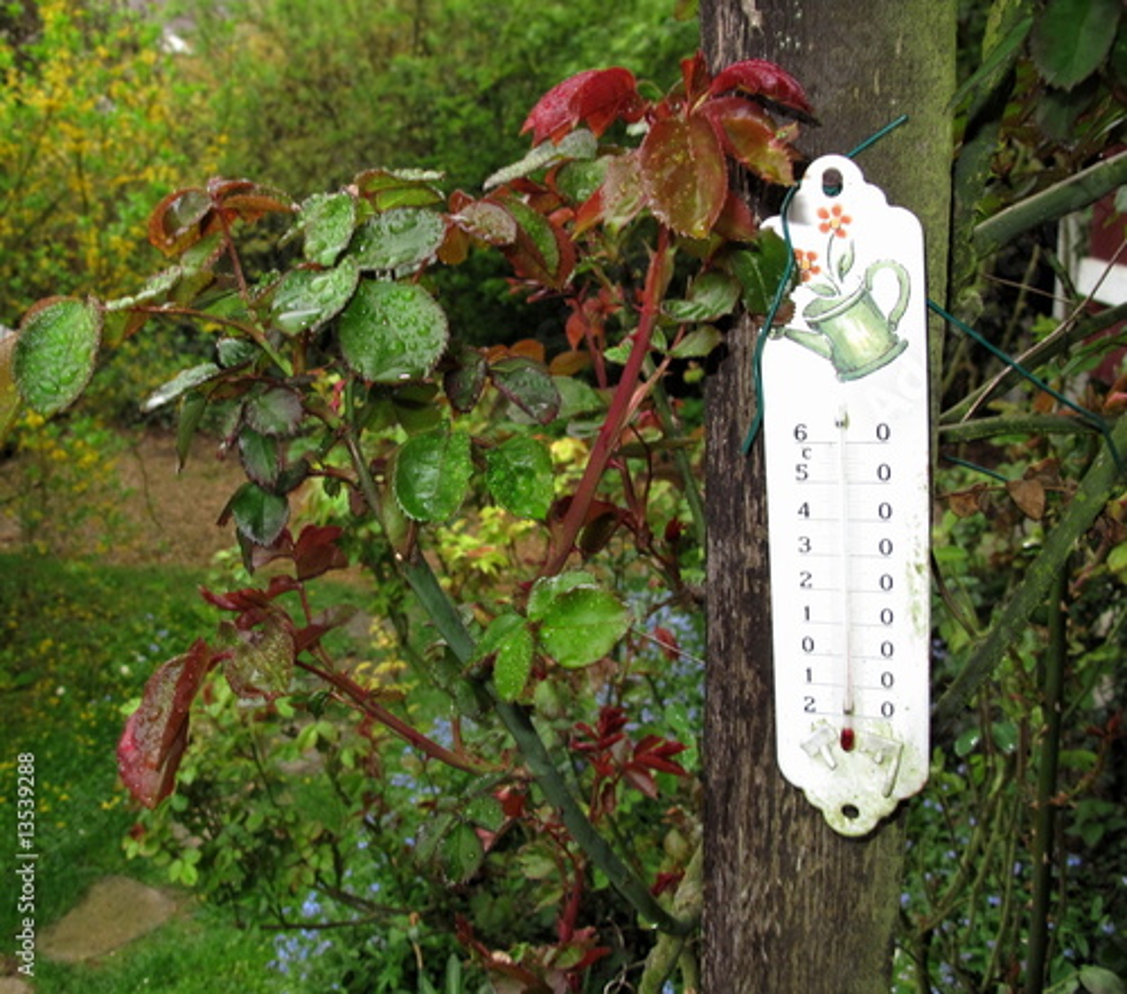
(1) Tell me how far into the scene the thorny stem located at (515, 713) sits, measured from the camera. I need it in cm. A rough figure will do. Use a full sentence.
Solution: Seen from the camera, the thorny stem located at (515, 713) lies at a depth of 54 cm.
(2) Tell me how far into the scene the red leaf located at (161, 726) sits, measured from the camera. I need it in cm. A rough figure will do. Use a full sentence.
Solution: Seen from the camera, the red leaf located at (161, 726) lies at a depth of 48 cm.
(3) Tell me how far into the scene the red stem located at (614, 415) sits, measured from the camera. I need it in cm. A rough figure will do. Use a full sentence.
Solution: Seen from the camera, the red stem located at (614, 415) lies at a depth of 51 cm.
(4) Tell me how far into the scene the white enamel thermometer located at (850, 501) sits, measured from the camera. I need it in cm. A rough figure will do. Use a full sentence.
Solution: Seen from the camera, the white enamel thermometer located at (850, 501) lies at a depth of 49 cm.
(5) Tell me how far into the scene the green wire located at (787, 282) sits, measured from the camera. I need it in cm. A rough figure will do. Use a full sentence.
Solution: Seen from the camera, the green wire located at (787, 282) lies at a depth of 49 cm.
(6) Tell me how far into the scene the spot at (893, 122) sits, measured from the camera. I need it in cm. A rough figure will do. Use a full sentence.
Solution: Seen from the camera, the spot at (893, 122) lies at a depth of 48 cm.
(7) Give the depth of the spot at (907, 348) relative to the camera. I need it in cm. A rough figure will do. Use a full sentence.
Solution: The estimated depth of the spot at (907, 348) from the camera is 49 cm.
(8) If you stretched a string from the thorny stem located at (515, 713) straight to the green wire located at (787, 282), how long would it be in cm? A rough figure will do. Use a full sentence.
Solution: The segment joining the thorny stem located at (515, 713) and the green wire located at (787, 282) has a length of 16 cm.
